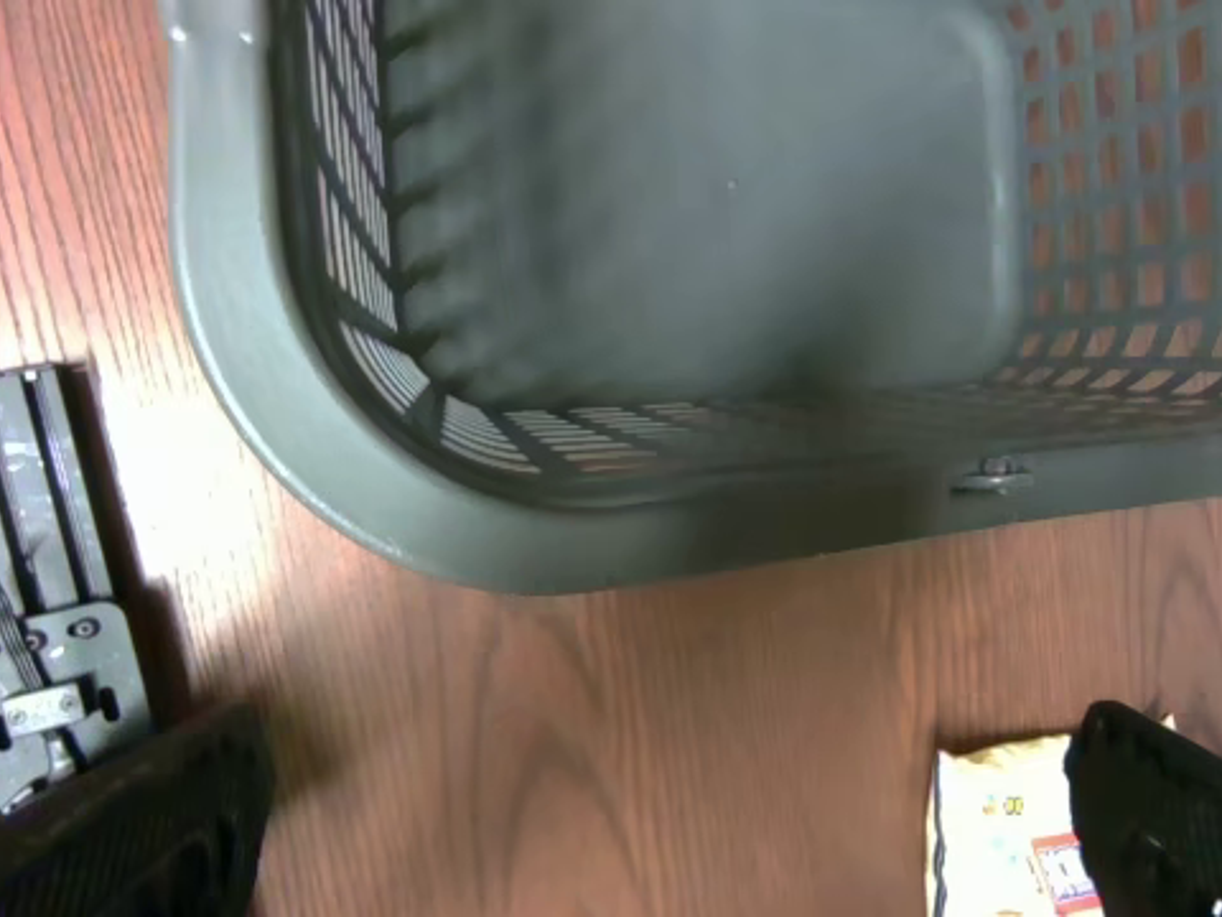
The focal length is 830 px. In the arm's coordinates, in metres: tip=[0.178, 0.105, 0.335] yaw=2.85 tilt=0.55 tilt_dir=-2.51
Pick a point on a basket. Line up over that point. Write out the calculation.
Basket: at (604, 510)
Going straight down, the gripper lands at: (522, 611)
Offset right in the picture ≈ 0.017 m
Offset up in the picture ≈ 0.021 m
Picture right, in the arm's axes = (cos(yaw), sin(yaw)) = (cos(2.85), sin(2.85)) = (-0.958, 0.287)
Picture up, in the arm's axes = (-sin(yaw), cos(yaw)) = (-0.287, -0.958)
Move = offset right · picture right + offset up · picture up = 0.017 · (-0.958, 0.287) + 0.021 · (-0.287, -0.958) = (-0.022, -0.015) m
Goal = tip + move = (0.178, 0.105) + (-0.022, -0.015) = (0.156, 0.090) m
Length of the move = √((-0.022)² + (-0.015)²) = 0.027 m
Lined up already (within 0.02 m)? 0.027 ≥ 0.02, so no
